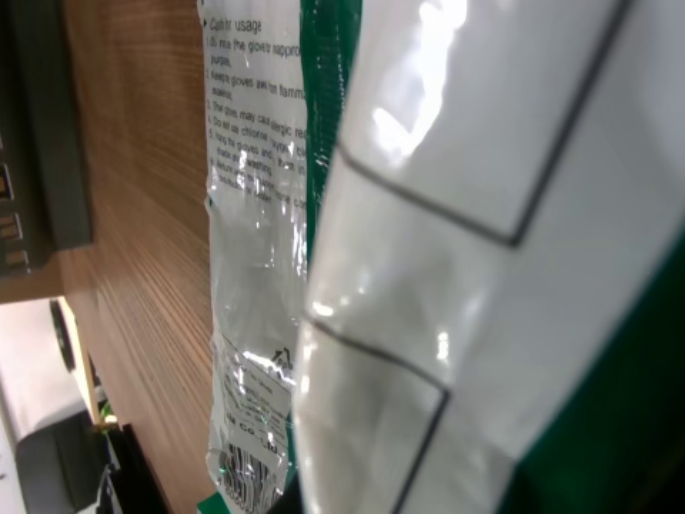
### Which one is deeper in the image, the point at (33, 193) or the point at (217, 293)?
the point at (33, 193)

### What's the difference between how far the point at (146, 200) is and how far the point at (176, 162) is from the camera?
4.9 centimeters

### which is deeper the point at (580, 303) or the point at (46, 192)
the point at (46, 192)

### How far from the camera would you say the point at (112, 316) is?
39.5 centimeters

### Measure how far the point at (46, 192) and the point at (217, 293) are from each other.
27.9 centimeters

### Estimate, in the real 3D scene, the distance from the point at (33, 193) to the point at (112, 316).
11.2 centimeters

